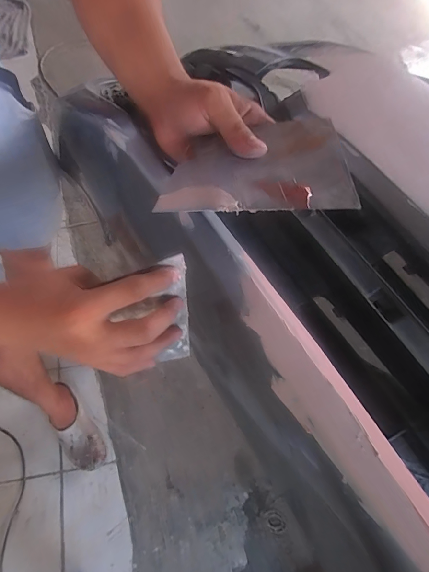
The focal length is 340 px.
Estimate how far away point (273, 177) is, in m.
0.262
